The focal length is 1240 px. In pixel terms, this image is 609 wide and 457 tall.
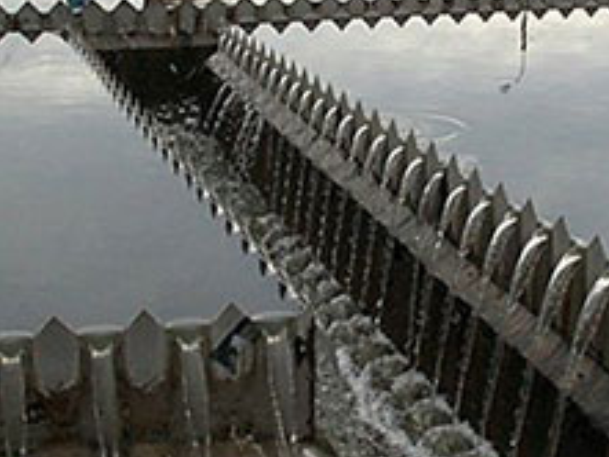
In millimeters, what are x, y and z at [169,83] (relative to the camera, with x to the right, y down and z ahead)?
(-1647, -1774, 15146)

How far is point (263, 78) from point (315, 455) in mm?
7982

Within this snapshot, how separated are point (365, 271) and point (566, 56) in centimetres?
722

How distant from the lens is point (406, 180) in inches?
337

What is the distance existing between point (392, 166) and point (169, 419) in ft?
13.8

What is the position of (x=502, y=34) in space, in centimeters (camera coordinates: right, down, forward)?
(274, -268, 1681)

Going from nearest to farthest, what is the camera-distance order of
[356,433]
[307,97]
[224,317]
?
[224,317] < [356,433] < [307,97]

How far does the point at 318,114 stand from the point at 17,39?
6681mm

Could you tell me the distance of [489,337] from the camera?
704 centimetres

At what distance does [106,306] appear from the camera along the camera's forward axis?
7.64m

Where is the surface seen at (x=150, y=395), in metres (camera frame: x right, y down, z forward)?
(-0.61, 0.66, 5.05)

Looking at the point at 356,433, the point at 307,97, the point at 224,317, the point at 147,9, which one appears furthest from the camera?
the point at 147,9

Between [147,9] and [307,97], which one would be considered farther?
[147,9]

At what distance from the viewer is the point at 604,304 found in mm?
6017

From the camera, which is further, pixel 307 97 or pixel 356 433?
pixel 307 97

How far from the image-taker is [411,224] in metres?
8.42

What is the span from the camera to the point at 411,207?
857 centimetres

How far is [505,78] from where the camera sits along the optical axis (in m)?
14.0

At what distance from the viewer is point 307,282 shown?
994cm

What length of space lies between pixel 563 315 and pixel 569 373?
394 millimetres

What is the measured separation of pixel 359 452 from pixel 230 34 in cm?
803

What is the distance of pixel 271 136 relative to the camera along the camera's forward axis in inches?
458
